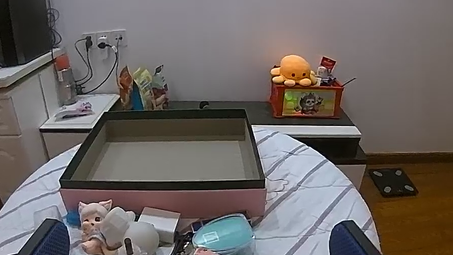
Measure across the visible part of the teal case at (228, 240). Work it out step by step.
Actual size: about 5.7 cm
Edges: (205, 247), (254, 233)
Size in the image = sqrt((254 - 205)^2 + (247 - 233)^2) = 51 px
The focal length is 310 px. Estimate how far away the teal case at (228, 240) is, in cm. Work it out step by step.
Depth = focal length * actual size / size in the image = 310 * 5.7 / 51 = 34.6 cm
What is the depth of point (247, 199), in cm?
39.5
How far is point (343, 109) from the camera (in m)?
1.581
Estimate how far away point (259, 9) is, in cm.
139.4
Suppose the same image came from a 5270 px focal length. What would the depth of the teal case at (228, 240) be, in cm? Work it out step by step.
Depth = focal length * actual size / size in the image = 5270 * 5.7 / 51 = 589.0 cm
